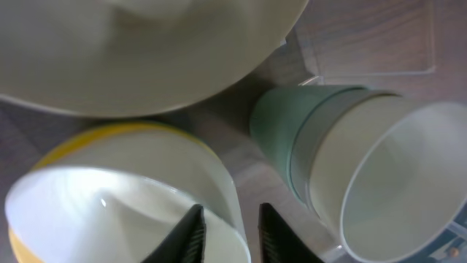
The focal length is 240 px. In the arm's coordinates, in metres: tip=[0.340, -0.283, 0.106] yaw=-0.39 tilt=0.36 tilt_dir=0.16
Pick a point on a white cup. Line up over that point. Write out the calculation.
White cup: pixel (388, 180)
Going straight down, the gripper lands at: (192, 137)
Gap right in the image: about 0.099 m
Gap up in the image: about -0.005 m
Image right, in the arm's axes = (cos(yaw), sin(yaw)) = (cos(-0.39), sin(-0.39)) = (0.925, -0.380)
Image up, in the arm's axes = (-sin(yaw), cos(yaw)) = (0.380, 0.925)
Move = gap right * image right + gap up * image up = 0.099 * (0.925, -0.380) + (-0.005) * (0.380, 0.925) = (0.090, -0.042) m
New position = tip + move = (0.340, -0.283) + (0.090, -0.042) = (0.430, -0.325) m
Distance to move = sqrt(0.090^2 + (-0.042)^2) = 0.099 m
Lined up already (within 0.02 m)? 0.099 >= 0.02, so no
